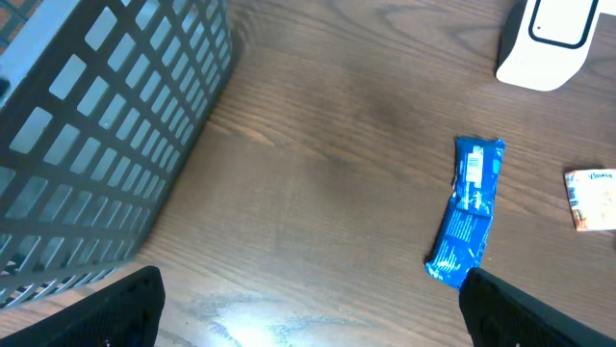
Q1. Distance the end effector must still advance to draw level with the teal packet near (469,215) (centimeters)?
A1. Estimated 24.5 centimeters.

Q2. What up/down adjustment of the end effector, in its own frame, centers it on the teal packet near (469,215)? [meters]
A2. Go 0.138 meters down.

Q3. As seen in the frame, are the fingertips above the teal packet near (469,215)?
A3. No.

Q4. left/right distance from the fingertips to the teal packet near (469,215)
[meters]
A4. Just about 0.192 meters to the right.

